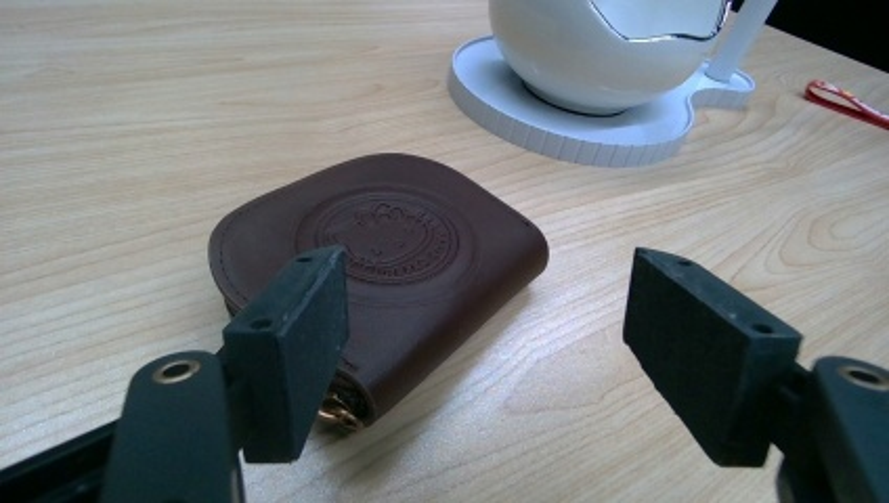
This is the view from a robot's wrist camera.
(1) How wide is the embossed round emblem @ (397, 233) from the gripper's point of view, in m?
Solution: roughly 0.049 meters
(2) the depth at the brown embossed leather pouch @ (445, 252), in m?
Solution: roughly 0.157 meters
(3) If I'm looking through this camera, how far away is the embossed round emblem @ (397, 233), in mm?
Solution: roughly 161 millimeters
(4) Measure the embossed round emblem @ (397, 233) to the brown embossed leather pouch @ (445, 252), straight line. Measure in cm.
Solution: roughly 1.8 centimeters
